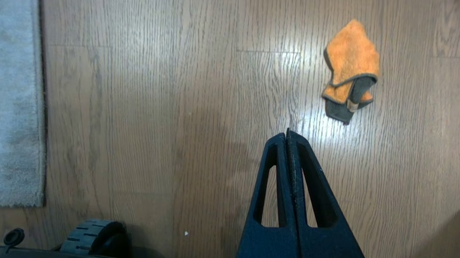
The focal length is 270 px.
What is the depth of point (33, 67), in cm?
54.3
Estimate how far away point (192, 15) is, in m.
0.534
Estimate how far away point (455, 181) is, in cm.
53.2
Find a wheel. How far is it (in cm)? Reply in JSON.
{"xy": [99, 237], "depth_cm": 47.4}
